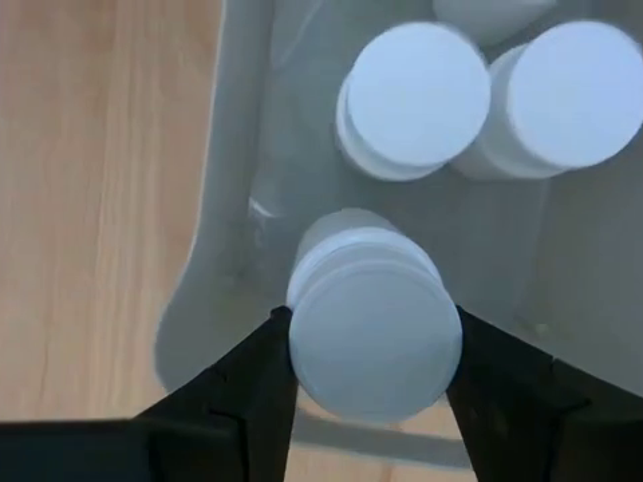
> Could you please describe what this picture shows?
A black gripper holds a white, round-topped container over a pale grey bin with more white containers in it, on a light wooden surface.
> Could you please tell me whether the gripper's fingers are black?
Yes, they are black.
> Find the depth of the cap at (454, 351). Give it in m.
0.082 metres
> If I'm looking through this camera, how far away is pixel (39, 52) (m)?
0.180 metres
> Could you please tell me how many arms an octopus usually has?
An octopus usually has eight arms.
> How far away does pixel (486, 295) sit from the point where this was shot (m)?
0.185 metres
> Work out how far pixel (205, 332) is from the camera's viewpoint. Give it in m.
0.136 metres
